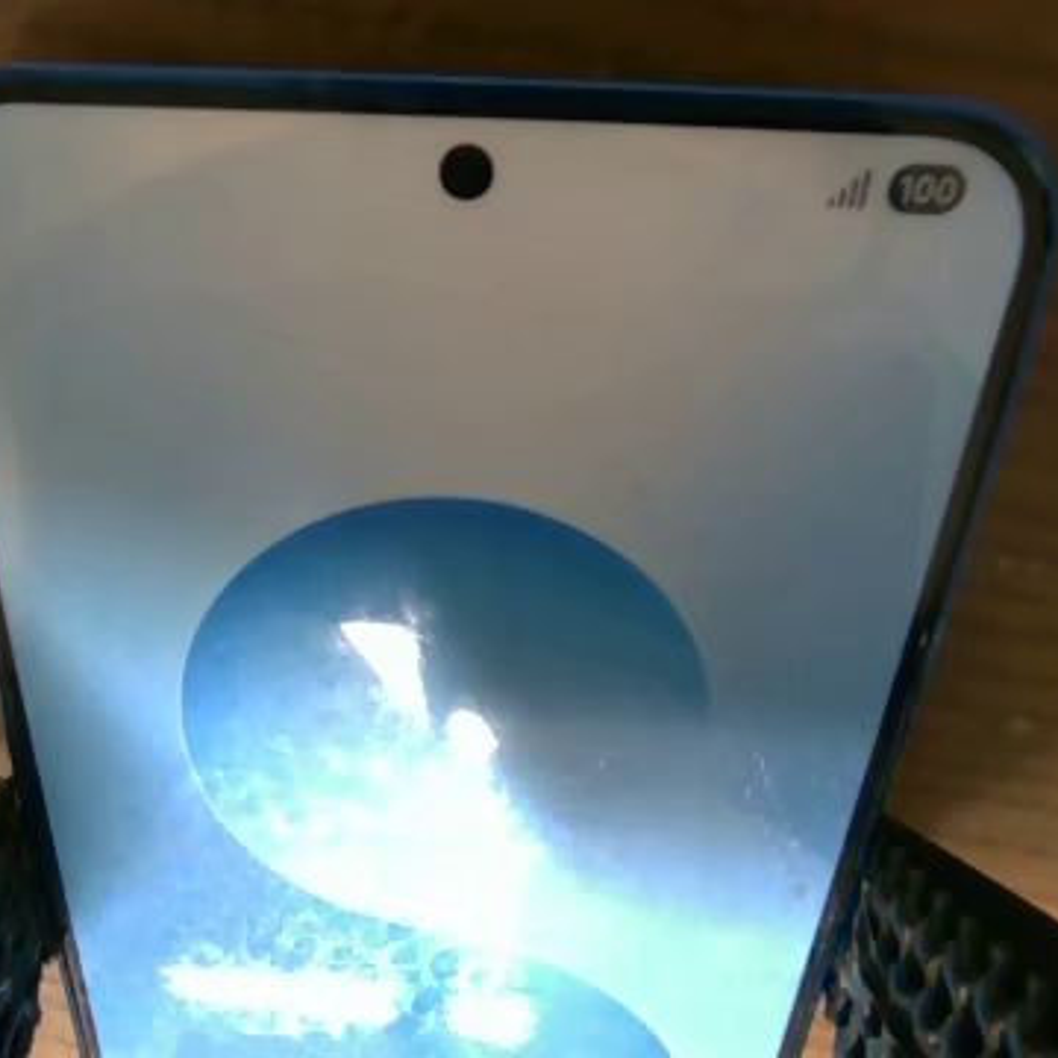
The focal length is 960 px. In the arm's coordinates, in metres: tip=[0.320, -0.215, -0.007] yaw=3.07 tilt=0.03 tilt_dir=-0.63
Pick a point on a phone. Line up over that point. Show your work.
Phone: at (477, 383)
Spot straight below the gripper: (432, 868)
Offset right in the picture ≈ 0.002 m
Offset up in the picture ≈ 0.052 m
Picture right, in the arm's axes = (cos(yaw), sin(yaw)) = (cos(3.07), sin(3.07)) = (-0.997, 0.072)
Picture up, in the arm's axes = (-sin(yaw), cos(yaw)) = (-0.072, -0.997)
Move = offset right · picture right + offset up · picture up = 0.002 · (-0.997, 0.072) + 0.052 · (-0.072, -0.997) = (-0.006, -0.052) m
Goal = tip + move = (0.320, -0.215) + (-0.006, -0.052) = (0.314, -0.267) m
Length of the move = √((-0.006)² + (-0.052)²) = 0.052 m
Lined up to begin with (within 0.02 m)? 0.052 ≥ 0.02, so no
